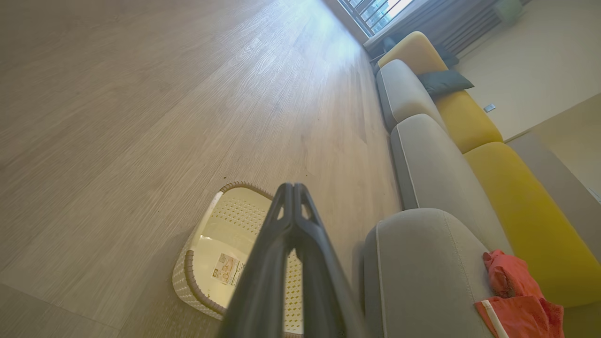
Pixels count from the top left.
> Can you tell me which is farther away, the spot at (x=348, y=96) or the spot at (x=529, y=91)?
A) the spot at (x=348, y=96)
B) the spot at (x=529, y=91)
B
> As seen in the photo, which lies farther from the camera: the spot at (x=126, y=192) or the spot at (x=101, y=22)?
A) the spot at (x=126, y=192)
B) the spot at (x=101, y=22)
B
> How much more depth does the spot at (x=451, y=96) have than the spot at (x=182, y=74)?
A) 1.7 m
B) 1.2 m
A
> In three-dimensional space, how far apart are the spot at (x=529, y=91) and the spot at (x=101, y=22)?
A) 3.3 m
B) 2.3 m
A
> If you measured straight from the spot at (x=451, y=96) to the spot at (x=182, y=74) with a ruler, what would you get?
A) 2.6 m
B) 0.8 m
C) 1.4 m
D) 0.4 m
A
> Give the 3D distance separating the spot at (x=350, y=120) and the spot at (x=126, y=192).
A) 1.3 m
B) 1.9 m
A
